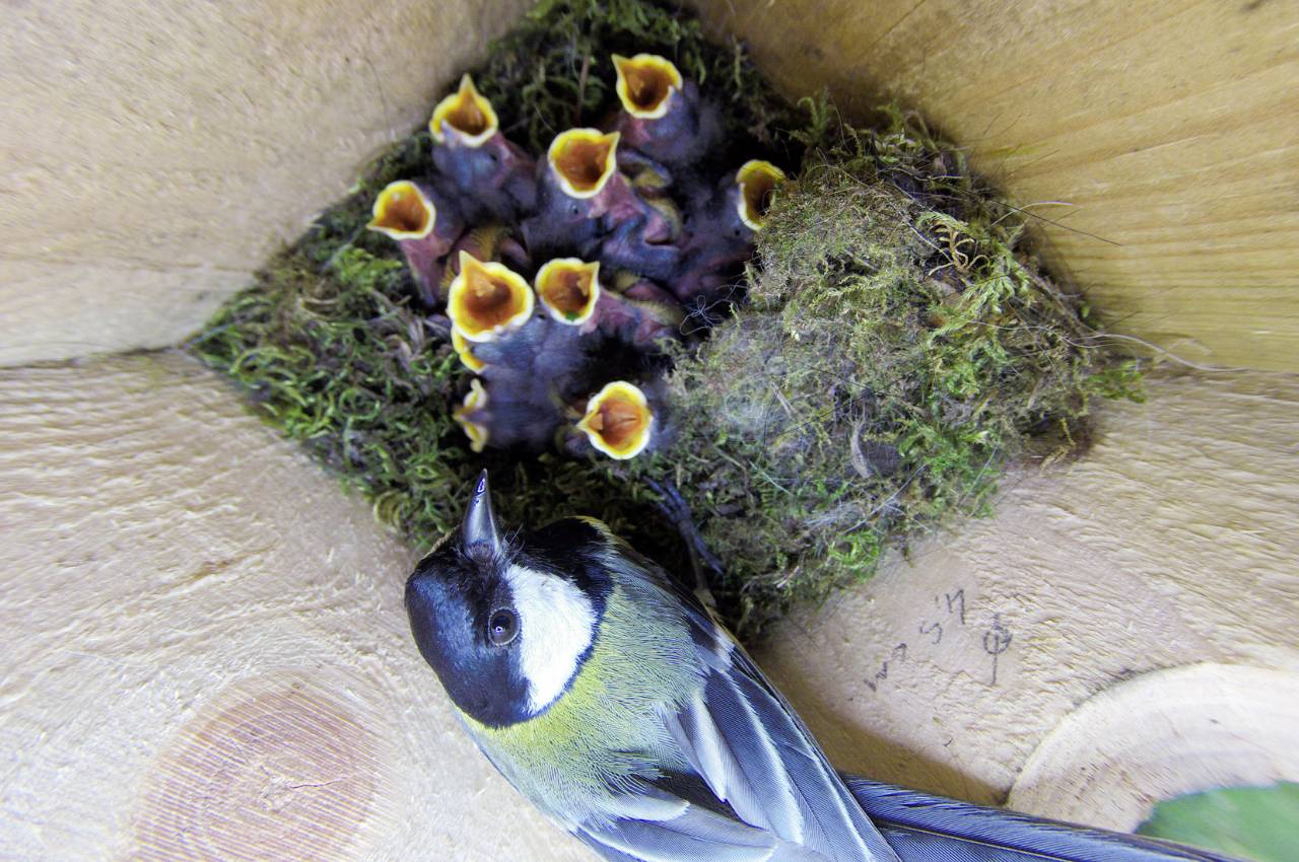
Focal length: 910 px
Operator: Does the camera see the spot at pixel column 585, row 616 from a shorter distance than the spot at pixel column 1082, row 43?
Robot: nope
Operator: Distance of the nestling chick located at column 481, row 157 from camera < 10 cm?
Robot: nope
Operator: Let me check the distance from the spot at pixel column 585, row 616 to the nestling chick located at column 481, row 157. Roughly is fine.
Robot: About 10 cm apart.
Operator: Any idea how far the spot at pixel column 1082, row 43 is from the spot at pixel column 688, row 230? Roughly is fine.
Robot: roughly 8 cm
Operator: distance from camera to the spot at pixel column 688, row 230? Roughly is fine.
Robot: I'd estimate 20 cm.
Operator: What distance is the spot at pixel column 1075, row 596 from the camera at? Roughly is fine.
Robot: 16 cm, roughly.
